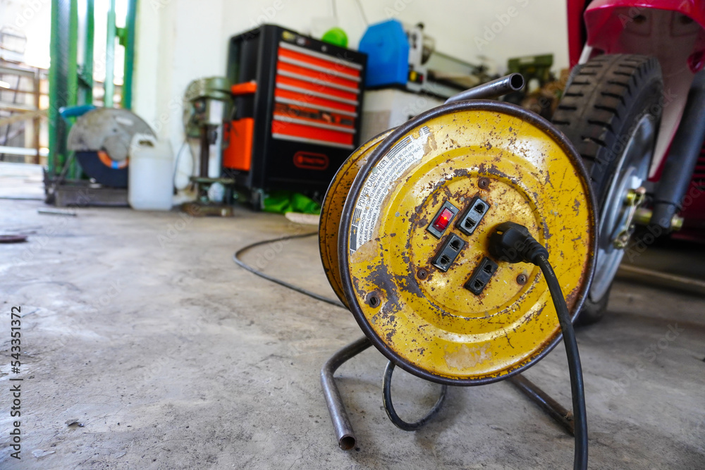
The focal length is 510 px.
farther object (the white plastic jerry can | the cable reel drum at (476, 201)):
the white plastic jerry can
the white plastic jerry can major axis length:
321 mm
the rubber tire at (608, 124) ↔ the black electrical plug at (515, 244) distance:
384 mm
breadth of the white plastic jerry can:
188 mm
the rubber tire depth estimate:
788 mm
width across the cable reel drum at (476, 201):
299 mm
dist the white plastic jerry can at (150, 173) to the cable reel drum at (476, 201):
1880 mm
